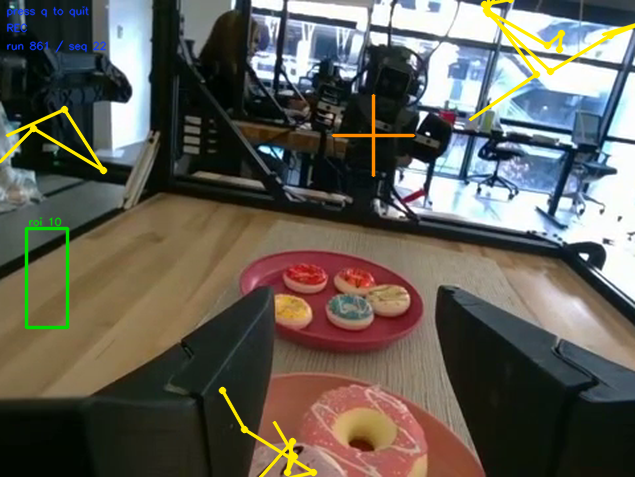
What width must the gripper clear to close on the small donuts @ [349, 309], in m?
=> 0.047
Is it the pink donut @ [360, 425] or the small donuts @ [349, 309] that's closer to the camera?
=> pink donut
